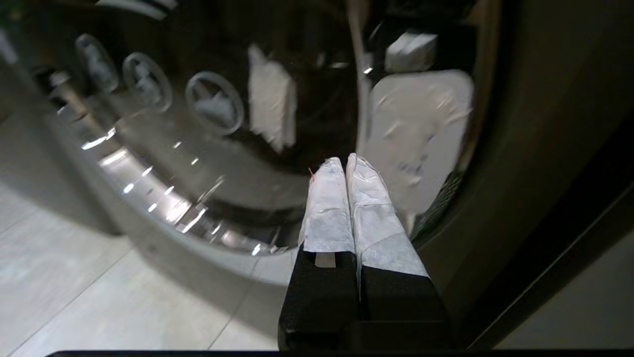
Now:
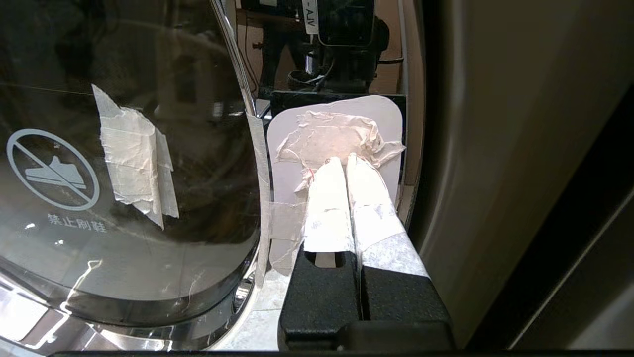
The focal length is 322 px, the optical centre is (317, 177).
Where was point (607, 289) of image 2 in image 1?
[608, 216]
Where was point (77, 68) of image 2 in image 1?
[249, 28]
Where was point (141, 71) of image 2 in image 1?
[290, 32]
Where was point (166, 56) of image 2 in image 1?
[308, 23]
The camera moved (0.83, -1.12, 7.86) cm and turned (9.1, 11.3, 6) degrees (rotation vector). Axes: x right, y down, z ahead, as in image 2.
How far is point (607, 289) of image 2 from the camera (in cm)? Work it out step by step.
Same point in image 1: (608, 216)
Lens distortion: small
With the camera's turn undone = (608, 216) rotated by (-9.1, -11.3, -6) degrees = (518, 236)
Shift in x = 518 - 607 = -89 px
Pixels from centre = 518 - 317 = 201 px
Depth = (focal length · move right - pixels from centre · move ahead) / shift = (322 · 0.83 - 201 · 7.86) / (-89) = (267.26 - 1579.86) / (-89) = -1312.6 / (-89) = 14.7 cm
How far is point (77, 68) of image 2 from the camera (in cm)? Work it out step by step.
Same point in image 1: (249, 28)
Lens distortion: small
With the camera's turn undone = (249, 28) rotated by (-9.1, -11.3, -6) degrees = (172, 90)
Shift in x = 172 - 77 = 95 px
Pixels from centre = 172 - 317 = -145 px
Depth = (focal length · move right - pixels from centre · move ahead) / shift = (322 · 0.83 - (-145) · 7.86) / 95 = (267.26 - (-1139.7)) / 95 = 1406.96 / 95 = 14.8 cm
